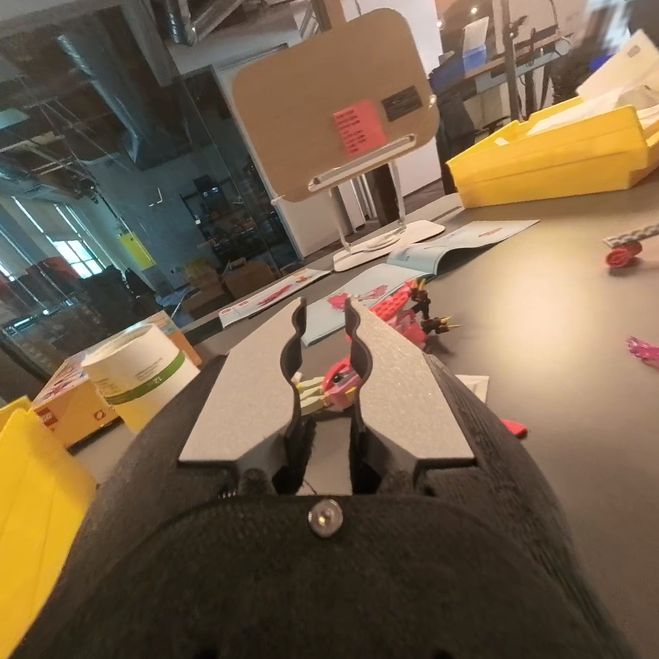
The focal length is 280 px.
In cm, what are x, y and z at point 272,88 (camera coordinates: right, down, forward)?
(-10.1, -42.5, 48.8)

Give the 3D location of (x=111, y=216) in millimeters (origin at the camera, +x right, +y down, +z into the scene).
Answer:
(-3721, -1932, 4709)

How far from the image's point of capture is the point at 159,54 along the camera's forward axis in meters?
2.705

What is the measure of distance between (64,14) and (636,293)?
11.073 ft

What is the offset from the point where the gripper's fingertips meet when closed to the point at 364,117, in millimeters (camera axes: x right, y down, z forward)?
(64, -373, 355)

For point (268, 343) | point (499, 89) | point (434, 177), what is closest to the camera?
point (268, 343)

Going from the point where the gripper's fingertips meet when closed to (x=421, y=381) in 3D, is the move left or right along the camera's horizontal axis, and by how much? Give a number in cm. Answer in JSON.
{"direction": "right", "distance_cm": 2.8}

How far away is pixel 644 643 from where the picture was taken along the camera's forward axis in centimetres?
8.9

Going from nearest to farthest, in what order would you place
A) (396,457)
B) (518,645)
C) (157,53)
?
(518,645), (396,457), (157,53)

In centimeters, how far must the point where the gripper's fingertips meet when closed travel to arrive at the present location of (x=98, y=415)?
37.4

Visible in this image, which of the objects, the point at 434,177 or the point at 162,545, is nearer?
the point at 162,545

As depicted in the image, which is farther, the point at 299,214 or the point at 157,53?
the point at 299,214

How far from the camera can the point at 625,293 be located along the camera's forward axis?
218 millimetres

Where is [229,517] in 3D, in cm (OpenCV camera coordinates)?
(-1.8, 3.4, 5.0)

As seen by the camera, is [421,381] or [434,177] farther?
[434,177]

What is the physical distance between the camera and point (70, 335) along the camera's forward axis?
3402 millimetres

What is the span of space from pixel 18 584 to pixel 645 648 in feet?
0.789

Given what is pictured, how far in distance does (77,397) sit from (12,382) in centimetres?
356.2

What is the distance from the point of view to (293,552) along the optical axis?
0.046 meters

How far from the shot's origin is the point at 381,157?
1.661ft

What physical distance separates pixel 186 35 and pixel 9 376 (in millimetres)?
3601

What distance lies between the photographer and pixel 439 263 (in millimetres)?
402

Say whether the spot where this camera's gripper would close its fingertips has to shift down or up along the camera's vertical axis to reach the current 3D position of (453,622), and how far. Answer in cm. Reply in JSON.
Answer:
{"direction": "down", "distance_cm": 5.7}

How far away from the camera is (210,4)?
2625 mm

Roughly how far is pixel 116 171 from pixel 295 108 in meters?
5.424

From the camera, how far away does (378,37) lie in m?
0.490

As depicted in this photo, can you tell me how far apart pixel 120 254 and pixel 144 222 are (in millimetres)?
815
